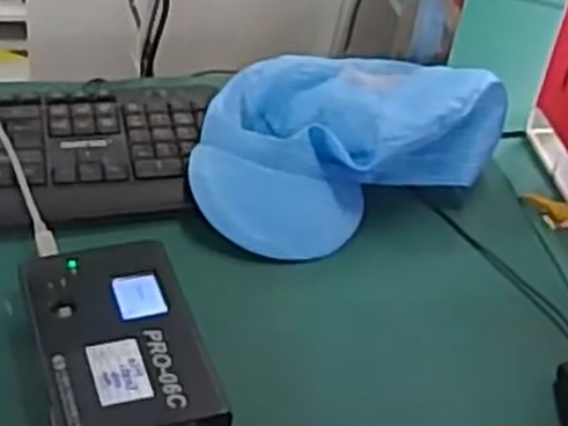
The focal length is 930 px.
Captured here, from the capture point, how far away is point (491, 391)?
60.9cm

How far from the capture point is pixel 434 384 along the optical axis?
0.609m

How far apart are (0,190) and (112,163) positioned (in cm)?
8.6

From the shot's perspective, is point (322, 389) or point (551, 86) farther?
point (551, 86)

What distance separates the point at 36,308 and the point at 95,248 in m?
0.067

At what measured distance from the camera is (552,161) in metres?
0.832

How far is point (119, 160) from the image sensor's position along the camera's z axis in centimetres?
70.0

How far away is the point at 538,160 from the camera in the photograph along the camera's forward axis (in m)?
0.847

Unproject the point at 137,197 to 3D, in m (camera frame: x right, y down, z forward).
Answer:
(-0.110, -0.011, 0.681)

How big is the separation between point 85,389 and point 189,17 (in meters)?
0.675

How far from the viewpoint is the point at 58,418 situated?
0.524m

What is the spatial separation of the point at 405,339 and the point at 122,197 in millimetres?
226

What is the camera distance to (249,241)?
26.19 inches

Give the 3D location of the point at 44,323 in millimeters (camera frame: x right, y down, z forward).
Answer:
(-150, 69, 567)

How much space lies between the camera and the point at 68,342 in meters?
0.556

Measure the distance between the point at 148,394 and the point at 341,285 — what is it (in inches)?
7.11

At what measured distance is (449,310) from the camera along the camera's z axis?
66.1cm

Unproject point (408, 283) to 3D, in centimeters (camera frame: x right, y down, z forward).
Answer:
(8.6, 5.0, 67.3)

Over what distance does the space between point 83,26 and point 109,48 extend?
0.039 metres
